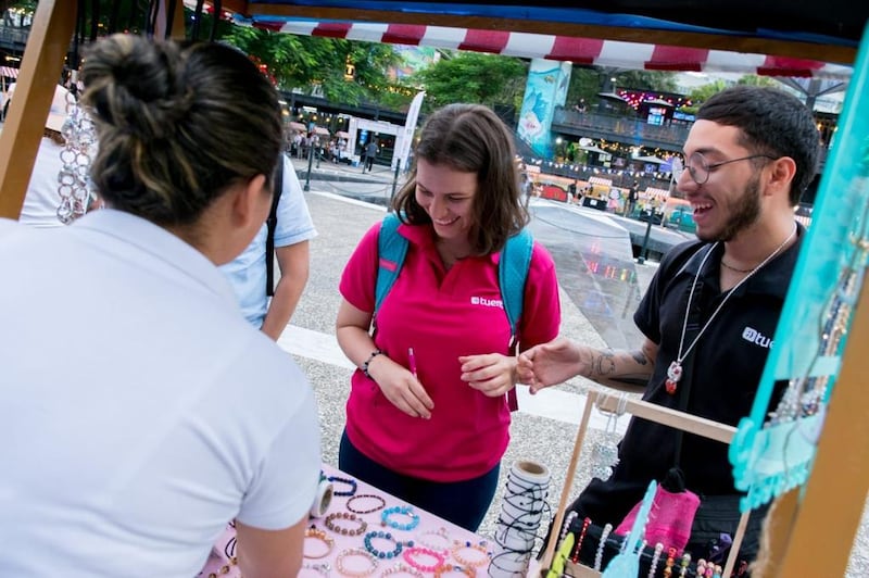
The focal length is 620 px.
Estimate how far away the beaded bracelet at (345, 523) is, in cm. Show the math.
Endpoints: (324, 519), (366, 529)
Physical size ≈ 10.0 cm
Size in pixels = √((366 − 324)² + (529 − 519)²) = 43 px
Depth = focal length × physical size / size in pixels = 620 × 10.0 / 43 = 144.2 cm
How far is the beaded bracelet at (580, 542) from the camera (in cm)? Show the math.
Endpoints: (587, 518), (573, 561)
Physical size ≈ 8.7 cm
Size in pixels = √((587 − 573)² + (561 − 518)²) = 45 px
Depth = focal length × physical size / size in pixels = 620 × 8.7 / 45 = 119.9 cm
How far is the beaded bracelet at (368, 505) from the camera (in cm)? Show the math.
Endpoints: (345, 504), (386, 504)
Physical size ≈ 9.9 cm
Size in pixels = 386 − 345 = 41 px
Depth = focal length × physical size / size in pixels = 620 × 9.9 / 41 = 149.7 cm
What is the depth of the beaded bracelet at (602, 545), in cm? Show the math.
Endpoints: (608, 524), (595, 570)
Physical size ≈ 8.6 cm
Size in pixels = √((608 − 595)² + (570 − 524)²) = 48 px
Depth = focal length × physical size / size in pixels = 620 × 8.6 / 48 = 111.1 cm
